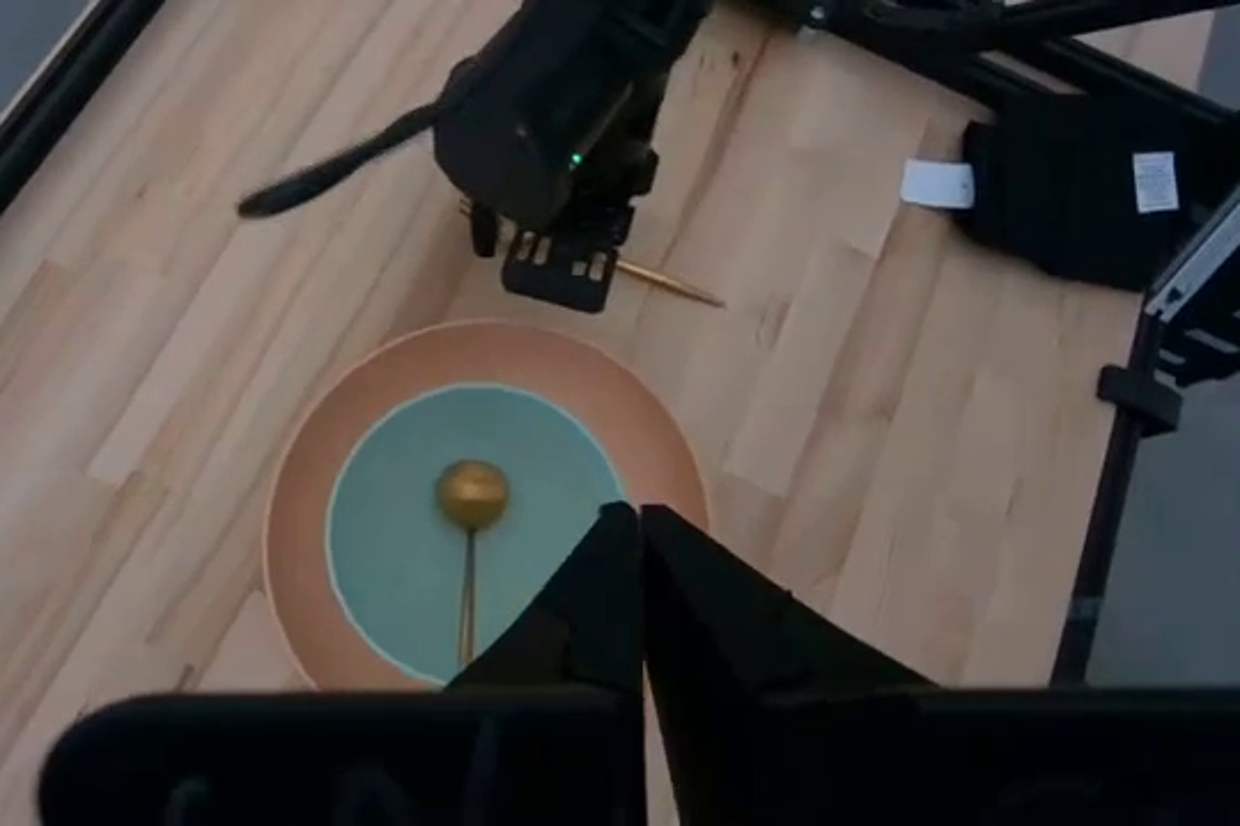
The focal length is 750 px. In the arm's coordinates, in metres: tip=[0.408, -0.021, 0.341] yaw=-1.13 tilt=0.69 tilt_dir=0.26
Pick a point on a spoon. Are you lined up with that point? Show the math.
Spoon: pixel (471, 524)
Where the gripper would land if it went straight down: (506, 640)
Error right in the image: about -0.023 m
Error up in the image: about 0.063 m
Image right, in the arm's axes = (cos(yaw), sin(yaw)) = (cos(-1.13), sin(-1.13)) = (0.427, -0.904)
Image up, in the arm's axes = (-sin(yaw), cos(yaw)) = (0.904, 0.427)
Move = error right * image right + error up * image up = -0.023 * (0.427, -0.904) + 0.063 * (0.904, 0.427) = (0.047, 0.048) m
New position = tip + move = (0.408, -0.021) + (0.047, 0.048) = (0.455, 0.027) m
Distance to move = sqrt(0.047^2 + 0.048^2) = 0.067 m
Lined up (within 0.02 m)? 0.067 >= 0.02, so no
